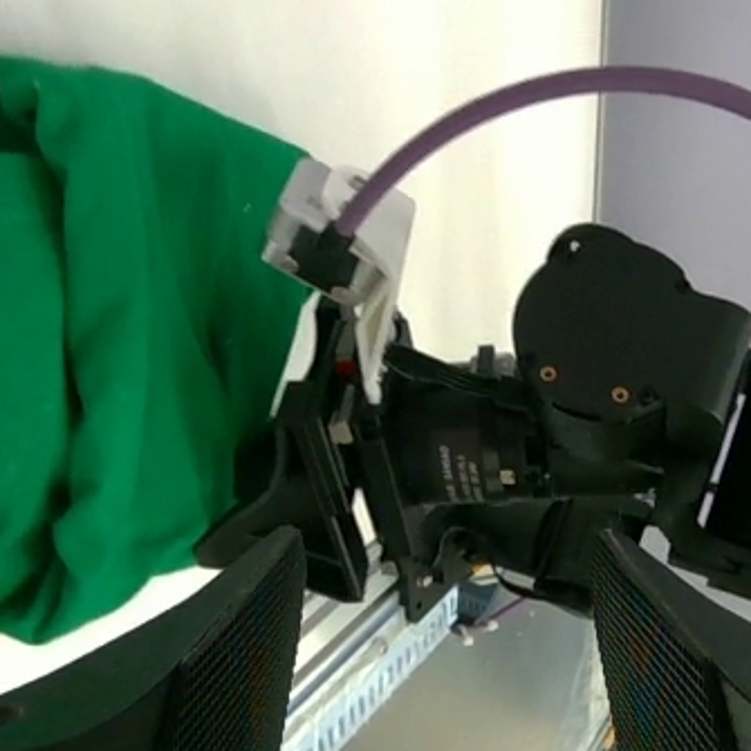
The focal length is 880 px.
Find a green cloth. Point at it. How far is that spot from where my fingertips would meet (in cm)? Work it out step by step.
Where the fingertips would meet: at (444, 543), depth ≈ 14.9 cm
Green cloth: at (81, 341), depth ≈ 28.3 cm
Forward = object depth - fingertip depth = 28.3 - 14.9 = 13.4 cm
Right of the fingertips ≈ -12.0 cm
Down from the fingertips ≈ -4.8 cm
Straight-line distance = √(forward² + right² + down²) = √(13.4² + (-12.0)² + (-4.8)²) = 18.6 cm
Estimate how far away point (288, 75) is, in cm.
40.9
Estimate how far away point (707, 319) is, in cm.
25.6
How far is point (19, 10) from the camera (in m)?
0.296
